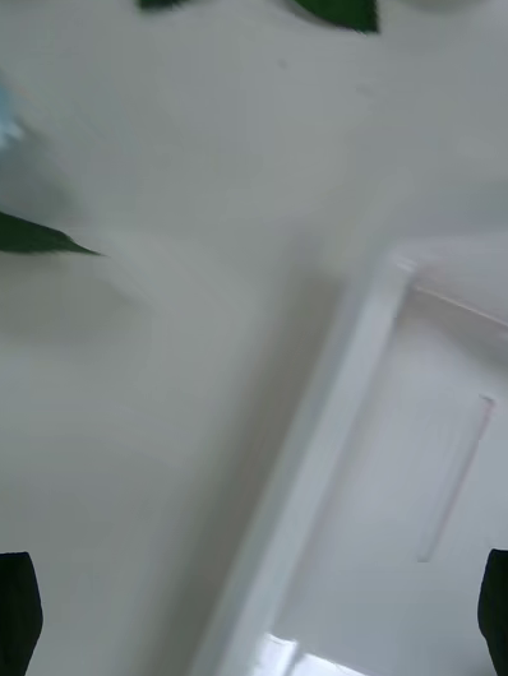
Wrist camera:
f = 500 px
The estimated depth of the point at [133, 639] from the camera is 21.7cm.
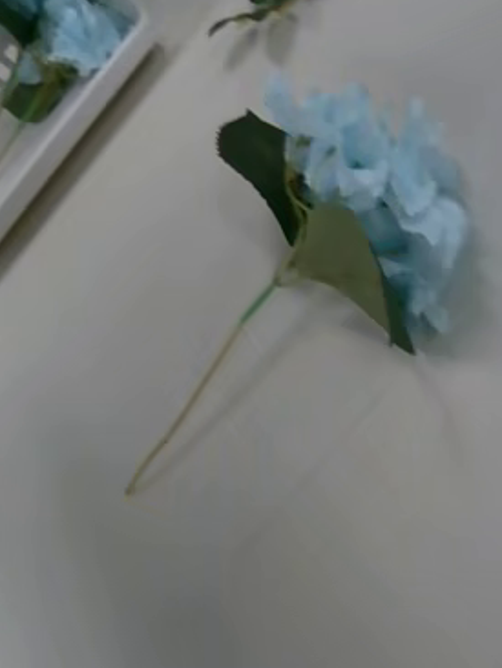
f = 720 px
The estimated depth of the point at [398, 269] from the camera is 37.4cm.
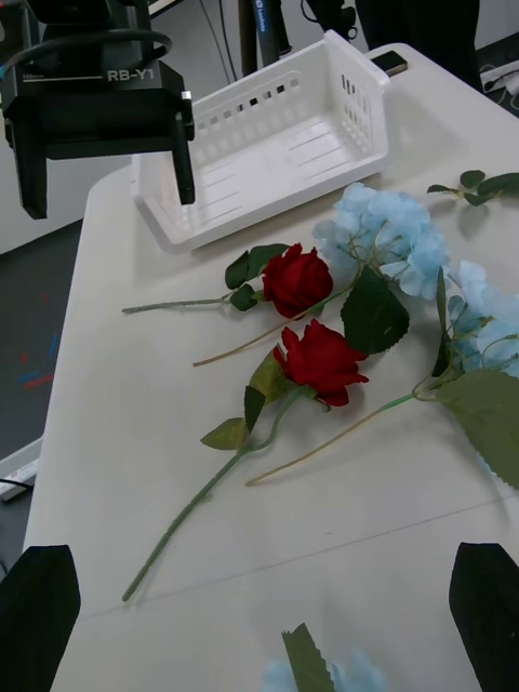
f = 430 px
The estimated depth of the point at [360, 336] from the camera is 40.6cm.
